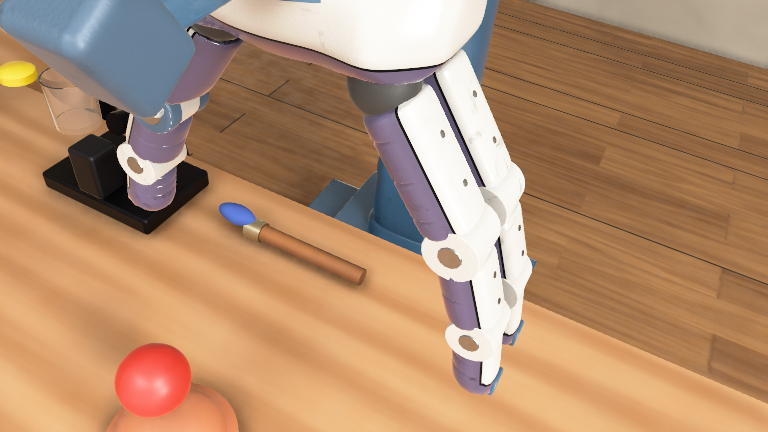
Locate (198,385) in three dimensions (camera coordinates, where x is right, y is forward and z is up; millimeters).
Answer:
(-136, 456, -124)

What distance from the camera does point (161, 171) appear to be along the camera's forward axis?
0.238 meters

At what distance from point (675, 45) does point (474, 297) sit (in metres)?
2.947

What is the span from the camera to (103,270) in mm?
541

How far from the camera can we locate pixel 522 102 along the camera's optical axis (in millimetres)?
2264

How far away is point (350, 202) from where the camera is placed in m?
1.369

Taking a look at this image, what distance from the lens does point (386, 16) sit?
0.133m

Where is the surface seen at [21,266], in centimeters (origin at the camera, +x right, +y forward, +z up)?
(-31.2, 53.6, -4.4)

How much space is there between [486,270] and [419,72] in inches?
2.39

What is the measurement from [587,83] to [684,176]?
1.906ft

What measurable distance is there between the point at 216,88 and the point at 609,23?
1.795 meters

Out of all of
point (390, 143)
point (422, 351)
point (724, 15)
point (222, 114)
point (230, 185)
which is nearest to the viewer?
point (390, 143)

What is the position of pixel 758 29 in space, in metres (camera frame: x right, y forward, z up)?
(1.546, 2.568, 0.770)

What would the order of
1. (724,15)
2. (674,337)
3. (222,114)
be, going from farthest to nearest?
(724,15) → (222,114) → (674,337)

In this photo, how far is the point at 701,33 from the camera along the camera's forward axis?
2676 mm

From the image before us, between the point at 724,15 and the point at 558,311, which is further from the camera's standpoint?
the point at 724,15

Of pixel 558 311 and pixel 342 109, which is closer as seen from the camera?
pixel 558 311

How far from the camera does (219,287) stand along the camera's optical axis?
539 millimetres

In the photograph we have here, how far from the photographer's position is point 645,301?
1.600 meters

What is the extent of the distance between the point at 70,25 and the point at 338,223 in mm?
521

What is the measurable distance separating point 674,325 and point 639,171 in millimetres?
634

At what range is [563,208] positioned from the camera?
1844 mm

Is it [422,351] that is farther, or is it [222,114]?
[222,114]
